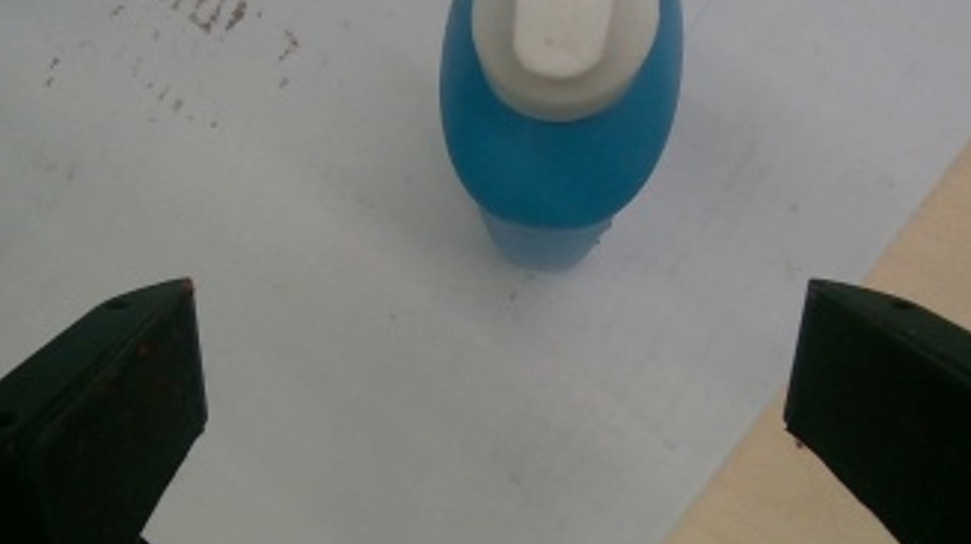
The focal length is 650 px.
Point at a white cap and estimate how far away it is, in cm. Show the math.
Pixel: (565, 7)
Edge pixels: (473, 22), (657, 22)
Apparent size = 657 - 473 = 184 px
Real size ~ 3.2 cm
Distance from the camera = focal length * real size / apparent size = 650 * 3.2 / 184 = 11.3 cm
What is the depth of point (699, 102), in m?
0.292
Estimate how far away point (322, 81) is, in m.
0.319
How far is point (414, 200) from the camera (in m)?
0.310
